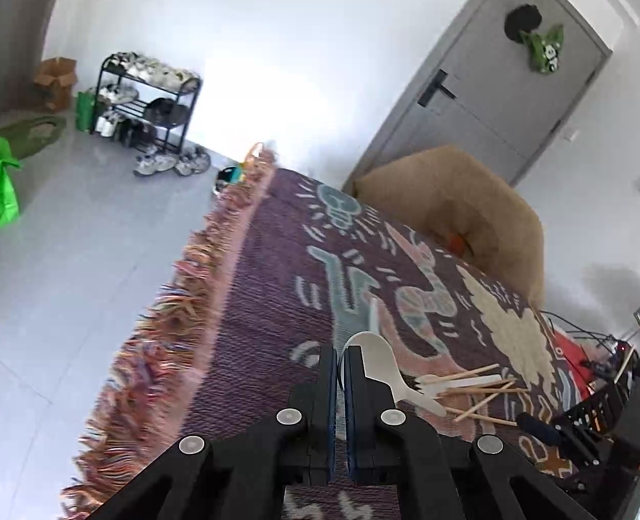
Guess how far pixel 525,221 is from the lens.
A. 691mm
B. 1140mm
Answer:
A.
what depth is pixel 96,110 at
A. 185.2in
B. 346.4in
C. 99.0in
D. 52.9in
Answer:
D.
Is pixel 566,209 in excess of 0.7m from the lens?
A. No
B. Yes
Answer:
B.
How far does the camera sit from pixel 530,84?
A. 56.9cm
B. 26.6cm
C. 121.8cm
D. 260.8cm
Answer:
C.
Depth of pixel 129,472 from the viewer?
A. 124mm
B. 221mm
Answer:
A.
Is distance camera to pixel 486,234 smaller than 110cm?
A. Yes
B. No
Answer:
A.
